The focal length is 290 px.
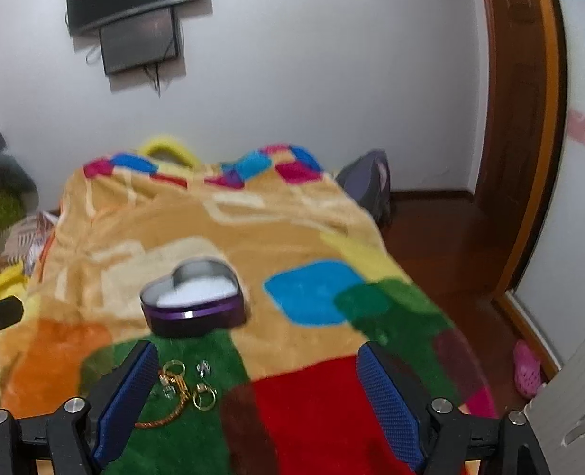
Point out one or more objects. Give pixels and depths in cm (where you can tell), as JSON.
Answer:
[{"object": "bed", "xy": [312, 222]}, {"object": "purple heart box", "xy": [196, 305], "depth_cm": 23.6}]

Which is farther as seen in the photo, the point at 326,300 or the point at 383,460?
the point at 326,300

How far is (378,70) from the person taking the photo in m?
1.433

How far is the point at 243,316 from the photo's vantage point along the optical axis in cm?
26.0

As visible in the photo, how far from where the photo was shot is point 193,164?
4.826 ft

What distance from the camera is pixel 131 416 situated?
0.239 feet

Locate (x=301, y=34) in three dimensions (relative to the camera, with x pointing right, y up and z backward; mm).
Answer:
(87, 1068, -1268)

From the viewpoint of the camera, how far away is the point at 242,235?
16.08 inches

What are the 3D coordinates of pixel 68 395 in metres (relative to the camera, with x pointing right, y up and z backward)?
(-0.183, -0.128, -0.162)

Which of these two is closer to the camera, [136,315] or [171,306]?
[171,306]

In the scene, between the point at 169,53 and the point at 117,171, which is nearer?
the point at 117,171

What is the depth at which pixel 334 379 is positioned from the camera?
0.197m

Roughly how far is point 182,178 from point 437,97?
165.9 centimetres

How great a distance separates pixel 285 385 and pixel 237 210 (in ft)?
1.052

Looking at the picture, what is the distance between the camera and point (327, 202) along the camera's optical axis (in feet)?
2.260

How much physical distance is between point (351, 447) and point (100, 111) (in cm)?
172.7

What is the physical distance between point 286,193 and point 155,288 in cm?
51.5

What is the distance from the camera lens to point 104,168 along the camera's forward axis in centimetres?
65.3
